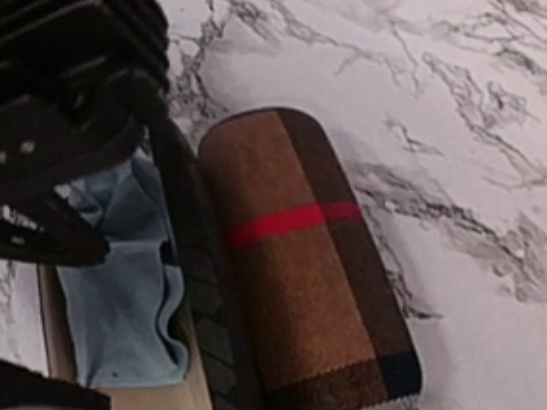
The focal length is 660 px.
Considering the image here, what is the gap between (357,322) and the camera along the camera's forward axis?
24.1 centimetres

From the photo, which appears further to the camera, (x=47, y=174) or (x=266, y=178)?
(x=266, y=178)

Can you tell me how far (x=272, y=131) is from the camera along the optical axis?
29.3 centimetres

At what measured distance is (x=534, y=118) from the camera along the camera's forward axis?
34.5cm

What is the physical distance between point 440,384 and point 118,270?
14.2 cm

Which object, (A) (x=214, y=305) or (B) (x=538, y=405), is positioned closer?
(A) (x=214, y=305)

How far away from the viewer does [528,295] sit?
0.939ft

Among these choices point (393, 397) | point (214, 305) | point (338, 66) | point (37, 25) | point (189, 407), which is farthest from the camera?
point (338, 66)

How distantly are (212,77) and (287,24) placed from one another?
62 millimetres

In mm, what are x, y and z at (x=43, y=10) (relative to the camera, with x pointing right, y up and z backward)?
(-34, 30, -93)

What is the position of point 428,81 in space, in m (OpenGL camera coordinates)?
(0.087, 0.069, -0.362)

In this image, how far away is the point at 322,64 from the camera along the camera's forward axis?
14.64 inches

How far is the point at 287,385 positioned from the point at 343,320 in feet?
0.104

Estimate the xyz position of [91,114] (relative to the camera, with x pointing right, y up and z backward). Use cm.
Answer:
(-2.7, 1.3, -9.5)

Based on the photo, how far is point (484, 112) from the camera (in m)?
0.348

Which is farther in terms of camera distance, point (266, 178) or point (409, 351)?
point (266, 178)

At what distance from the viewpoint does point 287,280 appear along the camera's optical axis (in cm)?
25.0

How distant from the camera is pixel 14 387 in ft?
0.483

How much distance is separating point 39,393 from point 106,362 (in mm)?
109

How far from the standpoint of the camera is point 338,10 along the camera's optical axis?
39.8 cm

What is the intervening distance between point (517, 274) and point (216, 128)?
154mm

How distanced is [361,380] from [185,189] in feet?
0.302

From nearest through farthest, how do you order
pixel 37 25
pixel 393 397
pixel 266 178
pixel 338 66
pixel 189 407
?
pixel 37 25
pixel 393 397
pixel 189 407
pixel 266 178
pixel 338 66
